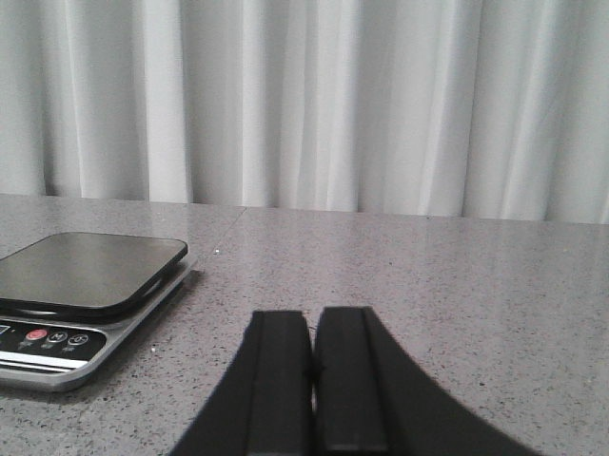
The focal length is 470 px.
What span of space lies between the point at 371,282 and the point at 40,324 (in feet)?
0.929

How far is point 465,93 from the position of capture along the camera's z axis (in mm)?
668

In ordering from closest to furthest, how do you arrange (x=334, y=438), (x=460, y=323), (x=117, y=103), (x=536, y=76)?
(x=334, y=438), (x=460, y=323), (x=536, y=76), (x=117, y=103)

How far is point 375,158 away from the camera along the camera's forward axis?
0.714 m

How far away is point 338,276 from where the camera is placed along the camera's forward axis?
1.545 ft

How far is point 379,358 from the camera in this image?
83 millimetres

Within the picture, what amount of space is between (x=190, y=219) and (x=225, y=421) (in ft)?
1.968

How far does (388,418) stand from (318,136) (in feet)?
2.174

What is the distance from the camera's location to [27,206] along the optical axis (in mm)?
683

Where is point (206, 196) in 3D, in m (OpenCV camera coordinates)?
(-0.153, -0.034, 0.751)

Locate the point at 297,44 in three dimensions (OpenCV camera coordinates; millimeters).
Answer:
(-6, -250, 679)

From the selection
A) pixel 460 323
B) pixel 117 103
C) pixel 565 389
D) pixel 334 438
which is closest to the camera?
pixel 334 438

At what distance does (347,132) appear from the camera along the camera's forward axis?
27.07 inches

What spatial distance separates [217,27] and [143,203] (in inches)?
11.29

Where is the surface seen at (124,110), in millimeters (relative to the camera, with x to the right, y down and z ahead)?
(-277, -166, 736)

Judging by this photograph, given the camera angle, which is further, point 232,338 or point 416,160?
point 416,160

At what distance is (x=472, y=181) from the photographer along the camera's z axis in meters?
0.713

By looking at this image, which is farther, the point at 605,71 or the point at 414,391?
the point at 605,71

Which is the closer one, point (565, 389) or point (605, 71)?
point (565, 389)

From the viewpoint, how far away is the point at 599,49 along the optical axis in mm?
646

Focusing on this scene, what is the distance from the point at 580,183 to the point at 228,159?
20.93 inches

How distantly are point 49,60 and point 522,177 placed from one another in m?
0.732

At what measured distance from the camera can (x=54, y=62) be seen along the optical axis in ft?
2.366
